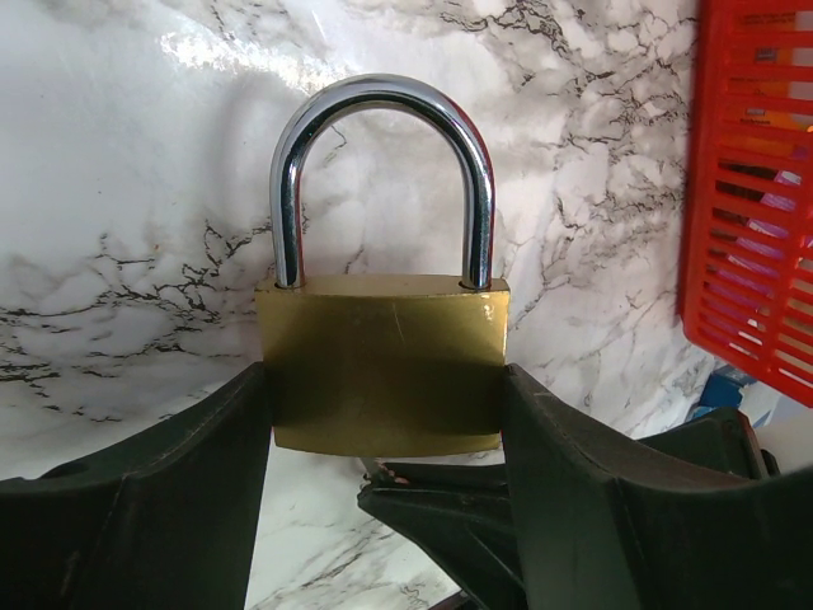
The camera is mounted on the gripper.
1. Determine whether the brass padlock is narrower than 22 millimetres. Reply YES or NO.
NO
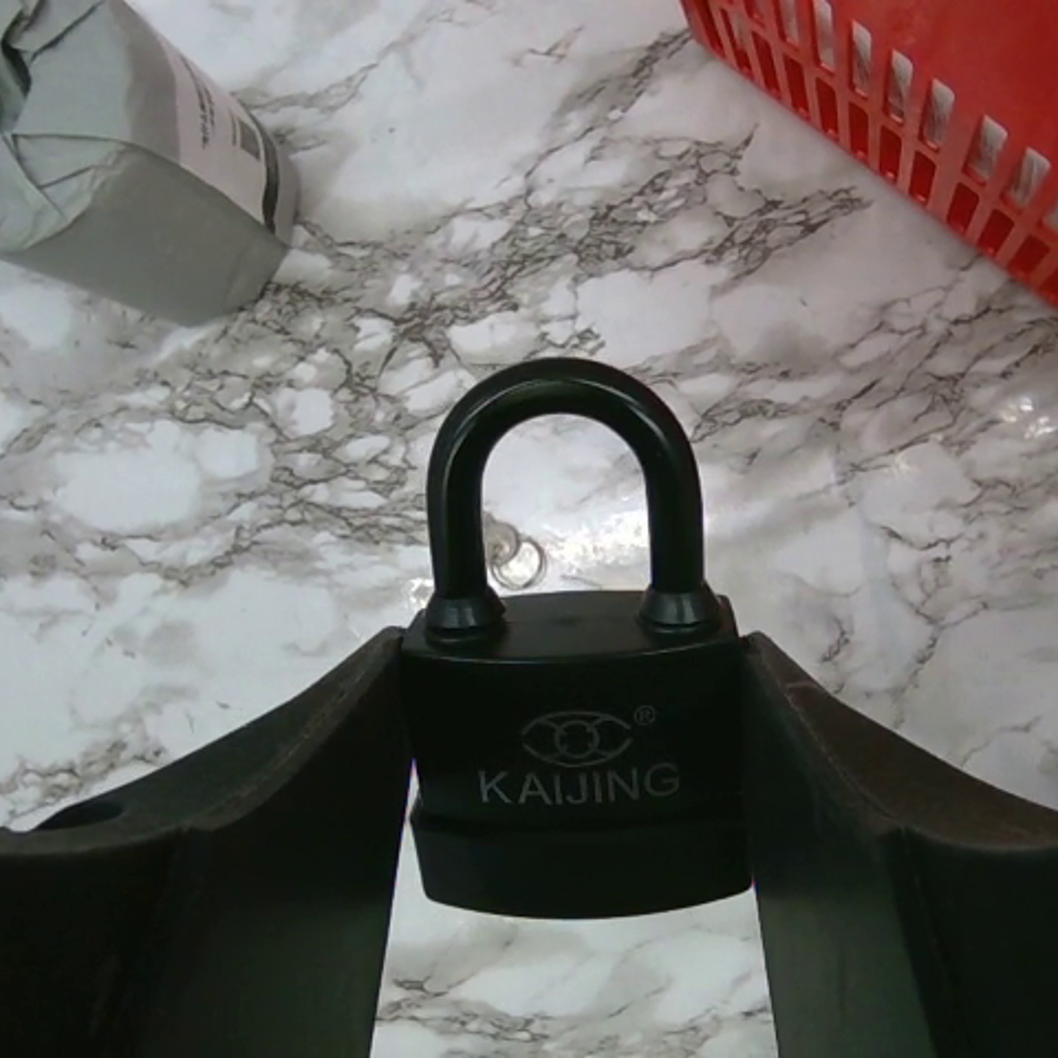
2. Determine whether the black padlock is narrower than 100 millimetres. Reply YES or NO.
YES
